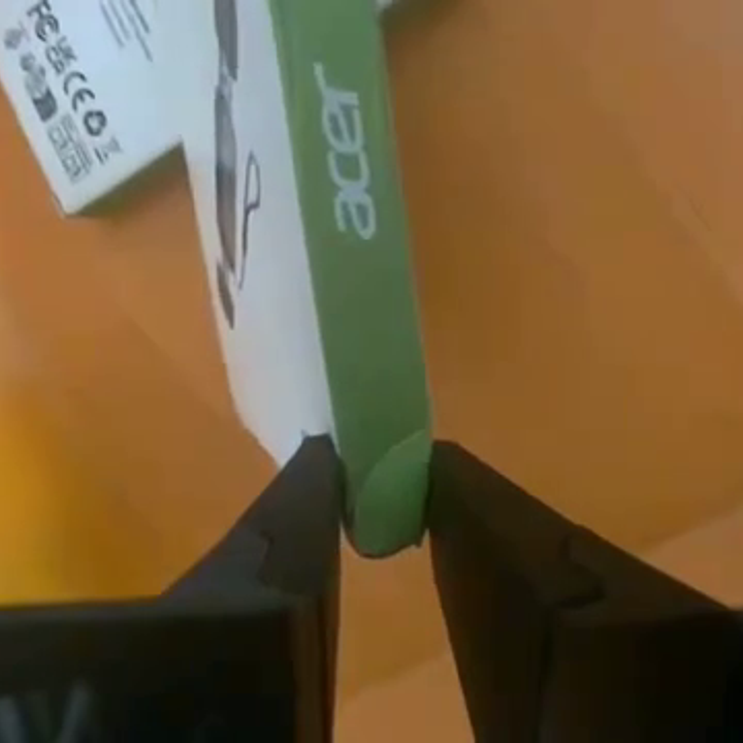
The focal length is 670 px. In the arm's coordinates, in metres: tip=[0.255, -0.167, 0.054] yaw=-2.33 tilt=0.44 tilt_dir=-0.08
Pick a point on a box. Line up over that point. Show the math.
Box: pixel (273, 60)
Going straight down, the gripper lands at: (389, 484)
Gap right in the picture: about -0.010 m
Gap up in the picture: about 0.059 m
Picture right, in the arm's axes = (cos(yaw), sin(yaw)) = (cos(-2.33), sin(-2.33)) = (-0.688, -0.725)
Picture up, in the arm's axes = (-sin(yaw), cos(yaw)) = (0.725, -0.688)
Move = gap right * picture right + gap up * picture up = -0.010 * (-0.688, -0.725) + 0.059 * (0.725, -0.688) = (0.050, -0.033) m
Goal = tip + move = (0.255, -0.167) + (0.050, -0.033) = (0.305, -0.200) m
Distance to move = sqrt(0.050^2 + (-0.033)^2) = 0.060 m
Lined up before moving (within 0.02 m)? 0.060 >= 0.02, so no
